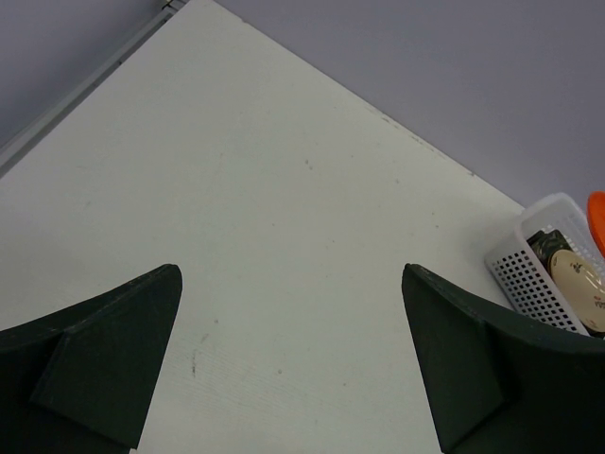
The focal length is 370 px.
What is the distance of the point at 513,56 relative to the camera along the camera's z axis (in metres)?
0.591

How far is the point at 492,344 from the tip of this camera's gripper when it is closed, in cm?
8.5

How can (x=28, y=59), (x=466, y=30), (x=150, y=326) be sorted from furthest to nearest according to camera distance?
(x=466, y=30) → (x=28, y=59) → (x=150, y=326)

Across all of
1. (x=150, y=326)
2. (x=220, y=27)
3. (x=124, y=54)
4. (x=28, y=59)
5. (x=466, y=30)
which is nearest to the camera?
(x=150, y=326)

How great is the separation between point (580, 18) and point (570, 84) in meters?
0.104

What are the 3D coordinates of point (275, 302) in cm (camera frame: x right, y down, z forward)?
(-3.6, 8.6, 45.4)

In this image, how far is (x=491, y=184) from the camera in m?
0.800

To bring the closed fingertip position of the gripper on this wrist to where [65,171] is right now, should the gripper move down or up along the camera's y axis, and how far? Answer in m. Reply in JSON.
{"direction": "up", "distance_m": 0.084}

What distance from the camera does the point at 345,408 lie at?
0.434 m

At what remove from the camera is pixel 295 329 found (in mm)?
448

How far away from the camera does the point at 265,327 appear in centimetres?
43.3

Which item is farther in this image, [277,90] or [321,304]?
[277,90]

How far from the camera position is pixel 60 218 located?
1.256 ft

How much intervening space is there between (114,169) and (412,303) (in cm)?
41.0

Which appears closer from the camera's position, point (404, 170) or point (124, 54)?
point (124, 54)

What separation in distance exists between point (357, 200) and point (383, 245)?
8.3 centimetres

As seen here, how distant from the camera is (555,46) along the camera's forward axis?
563 mm

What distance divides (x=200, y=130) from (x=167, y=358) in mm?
306

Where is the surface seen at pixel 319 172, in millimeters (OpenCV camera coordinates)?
(22, -94, 584)

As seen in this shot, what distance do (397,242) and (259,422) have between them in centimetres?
34.1

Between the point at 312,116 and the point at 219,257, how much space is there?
318 millimetres

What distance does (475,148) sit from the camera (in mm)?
744

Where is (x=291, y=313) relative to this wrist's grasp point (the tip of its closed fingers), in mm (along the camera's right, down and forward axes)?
(-11, 84, 307)

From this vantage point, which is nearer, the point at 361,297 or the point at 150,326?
the point at 150,326

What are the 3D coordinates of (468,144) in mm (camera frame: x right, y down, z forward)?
(329, -177, 740)

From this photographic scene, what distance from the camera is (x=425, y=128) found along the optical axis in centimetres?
74.0

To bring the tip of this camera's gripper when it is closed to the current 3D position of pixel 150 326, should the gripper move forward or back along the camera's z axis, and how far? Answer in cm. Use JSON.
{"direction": "back", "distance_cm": 2.8}
